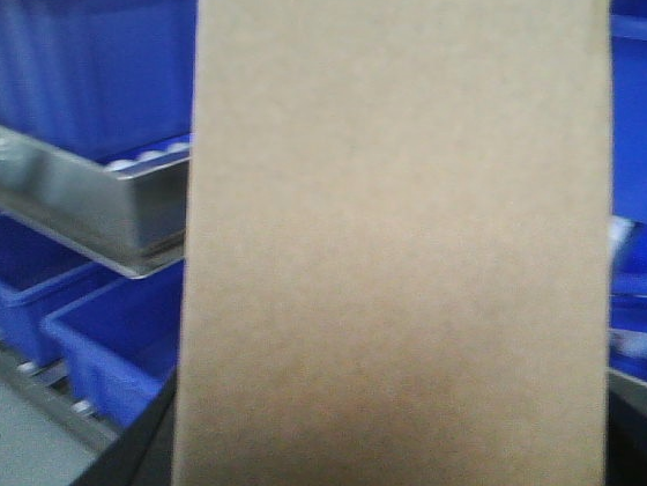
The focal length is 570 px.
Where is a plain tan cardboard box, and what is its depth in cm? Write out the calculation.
Position in the image: (392, 372)
Edge pixels: (188, 264), (605, 264)
Apparent size = 605 - 188 = 417 px
Physical size ~ 5.8 cm
Depth = focal length * physical size / apparent size = 570 * 5.8 / 417 = 7.9 cm
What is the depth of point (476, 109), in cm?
7.7
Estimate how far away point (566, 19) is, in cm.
7.8
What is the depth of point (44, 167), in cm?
60.3
